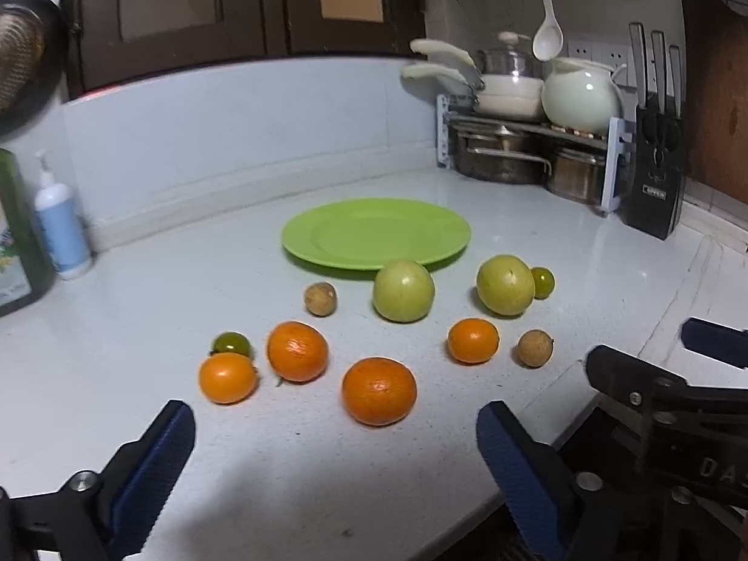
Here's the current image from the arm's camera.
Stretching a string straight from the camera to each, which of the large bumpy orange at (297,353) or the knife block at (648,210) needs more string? the knife block
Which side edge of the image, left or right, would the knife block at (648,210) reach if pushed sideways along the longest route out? left
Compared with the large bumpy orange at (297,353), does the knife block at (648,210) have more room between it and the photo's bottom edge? yes
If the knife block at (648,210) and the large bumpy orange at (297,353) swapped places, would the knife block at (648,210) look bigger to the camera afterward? yes
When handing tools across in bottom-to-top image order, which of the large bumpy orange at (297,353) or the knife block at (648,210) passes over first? the large bumpy orange
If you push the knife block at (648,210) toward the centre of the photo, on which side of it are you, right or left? right
